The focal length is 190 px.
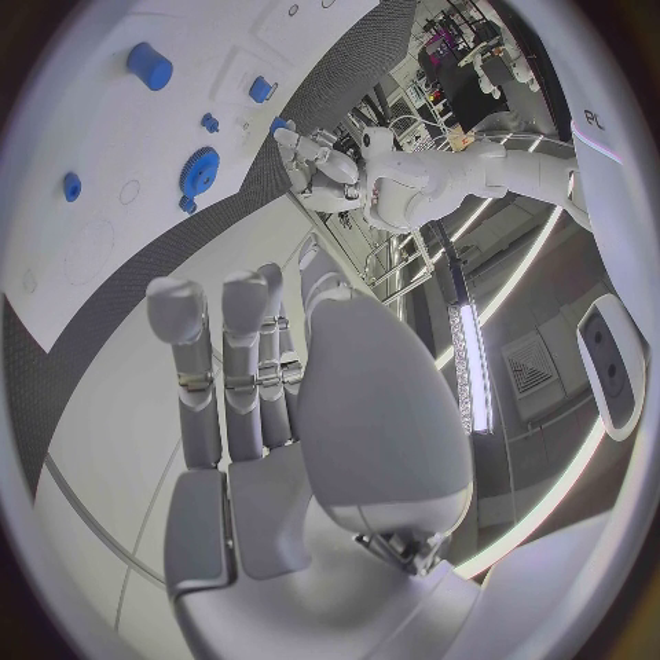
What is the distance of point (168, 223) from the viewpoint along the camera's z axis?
0.671 feet

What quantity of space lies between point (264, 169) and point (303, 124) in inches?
5.06

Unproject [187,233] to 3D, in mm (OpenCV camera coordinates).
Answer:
(-265, -152, 287)

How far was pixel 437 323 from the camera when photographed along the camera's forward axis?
258.4 cm

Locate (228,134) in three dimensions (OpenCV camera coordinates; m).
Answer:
(-0.132, -0.219, 0.184)

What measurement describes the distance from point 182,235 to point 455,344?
0.805 m

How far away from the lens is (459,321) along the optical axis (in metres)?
0.568

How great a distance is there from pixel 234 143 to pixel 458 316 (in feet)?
2.457

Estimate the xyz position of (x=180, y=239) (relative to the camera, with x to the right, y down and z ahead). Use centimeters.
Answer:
(-27.5, -14.0, 28.0)

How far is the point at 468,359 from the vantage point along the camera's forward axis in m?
0.521

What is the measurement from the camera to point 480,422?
17.33 inches

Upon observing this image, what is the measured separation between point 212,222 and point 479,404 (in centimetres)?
85.6

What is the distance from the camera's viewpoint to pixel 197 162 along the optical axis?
163 millimetres

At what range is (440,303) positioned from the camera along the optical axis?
8.623 feet

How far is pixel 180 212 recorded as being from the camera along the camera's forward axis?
21.7 centimetres

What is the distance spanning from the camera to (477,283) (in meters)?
2.470
